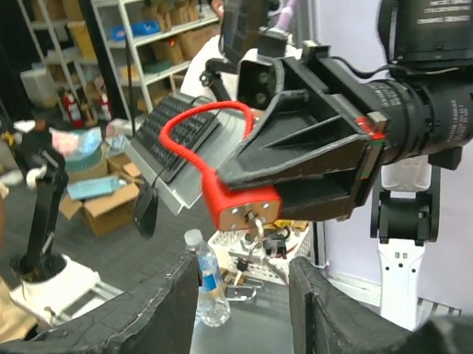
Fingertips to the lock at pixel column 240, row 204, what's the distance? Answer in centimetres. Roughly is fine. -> 4cm
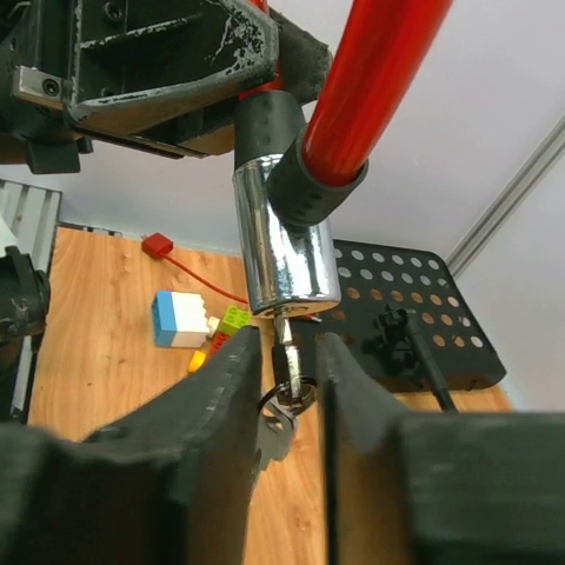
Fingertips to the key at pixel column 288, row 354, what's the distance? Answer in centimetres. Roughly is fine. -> 2cm
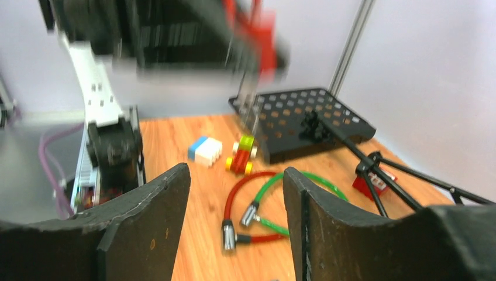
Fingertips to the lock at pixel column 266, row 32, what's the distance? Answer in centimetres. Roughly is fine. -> 8cm
